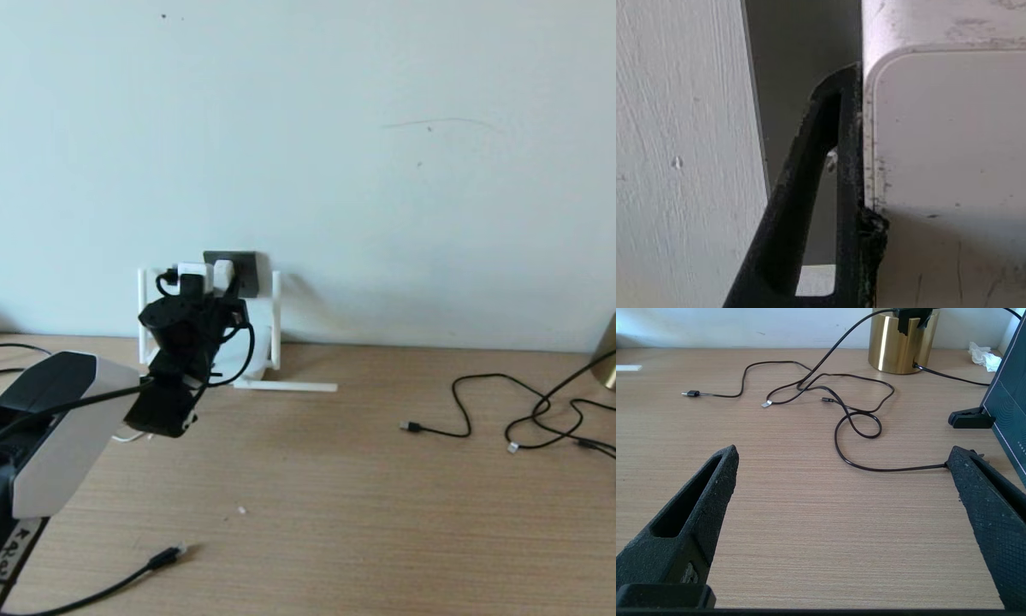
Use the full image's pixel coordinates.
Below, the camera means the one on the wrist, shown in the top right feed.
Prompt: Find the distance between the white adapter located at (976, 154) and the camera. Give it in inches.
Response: 3.7 inches.

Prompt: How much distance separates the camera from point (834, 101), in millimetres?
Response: 119 millimetres.

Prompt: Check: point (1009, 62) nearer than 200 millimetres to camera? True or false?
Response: True.

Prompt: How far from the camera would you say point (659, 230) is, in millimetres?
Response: 168 millimetres.

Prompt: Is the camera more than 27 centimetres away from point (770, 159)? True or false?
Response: False.

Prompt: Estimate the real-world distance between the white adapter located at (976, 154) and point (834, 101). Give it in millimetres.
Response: 34 millimetres.

